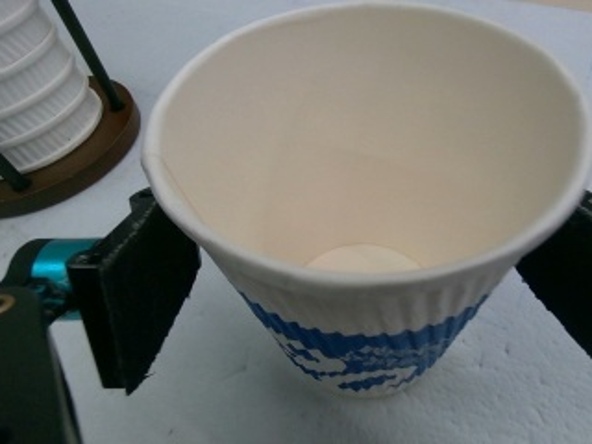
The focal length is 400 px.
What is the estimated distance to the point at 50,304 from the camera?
0.067 metres

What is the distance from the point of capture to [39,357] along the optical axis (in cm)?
5.2

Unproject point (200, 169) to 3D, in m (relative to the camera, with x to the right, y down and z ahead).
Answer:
(-0.019, -0.010, 0.081)

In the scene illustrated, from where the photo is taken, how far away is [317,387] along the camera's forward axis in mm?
131

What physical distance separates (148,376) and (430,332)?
11.2 cm

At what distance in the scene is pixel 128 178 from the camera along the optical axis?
207 mm

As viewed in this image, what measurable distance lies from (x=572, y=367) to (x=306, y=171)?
107mm

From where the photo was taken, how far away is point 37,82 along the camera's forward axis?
0.185 meters

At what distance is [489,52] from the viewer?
3.36 inches

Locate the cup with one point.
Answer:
[367,230]

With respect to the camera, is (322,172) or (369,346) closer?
(369,346)

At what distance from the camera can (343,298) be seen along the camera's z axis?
0.049m

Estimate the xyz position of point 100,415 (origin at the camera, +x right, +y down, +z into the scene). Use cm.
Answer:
(-6.3, 6.3, 13.4)

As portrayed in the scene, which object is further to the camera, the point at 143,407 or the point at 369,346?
the point at 143,407

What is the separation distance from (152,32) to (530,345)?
0.325m

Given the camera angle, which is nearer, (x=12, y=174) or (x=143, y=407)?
(x=143, y=407)

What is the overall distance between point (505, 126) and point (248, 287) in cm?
6.0

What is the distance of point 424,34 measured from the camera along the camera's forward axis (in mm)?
93
